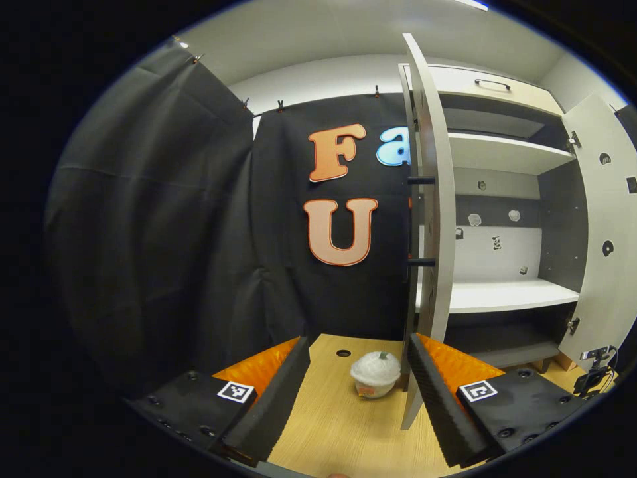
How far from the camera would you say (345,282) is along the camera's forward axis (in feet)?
2.86

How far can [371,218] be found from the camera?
0.82 metres

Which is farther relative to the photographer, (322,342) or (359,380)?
(322,342)

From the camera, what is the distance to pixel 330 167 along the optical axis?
2.888ft

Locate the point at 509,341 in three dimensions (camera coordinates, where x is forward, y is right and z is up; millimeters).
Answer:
(384, 575, -378)

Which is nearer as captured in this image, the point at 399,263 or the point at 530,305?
the point at 530,305

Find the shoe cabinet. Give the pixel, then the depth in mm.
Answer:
[505, 199], 505 mm

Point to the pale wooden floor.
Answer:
(345,431)

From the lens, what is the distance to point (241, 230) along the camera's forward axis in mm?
892

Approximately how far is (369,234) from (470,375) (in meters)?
0.78

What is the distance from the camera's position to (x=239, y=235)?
0.88 m

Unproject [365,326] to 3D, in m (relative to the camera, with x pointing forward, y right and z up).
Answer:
(0.857, 0.198, -0.448)

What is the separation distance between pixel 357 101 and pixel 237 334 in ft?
4.41

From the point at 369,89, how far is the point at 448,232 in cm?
120.9

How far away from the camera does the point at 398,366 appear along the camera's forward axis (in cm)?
45.0

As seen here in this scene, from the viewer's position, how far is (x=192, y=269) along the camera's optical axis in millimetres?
670

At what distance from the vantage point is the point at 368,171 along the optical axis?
821mm

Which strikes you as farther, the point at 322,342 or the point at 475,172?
the point at 322,342

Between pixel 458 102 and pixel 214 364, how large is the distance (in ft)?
4.55
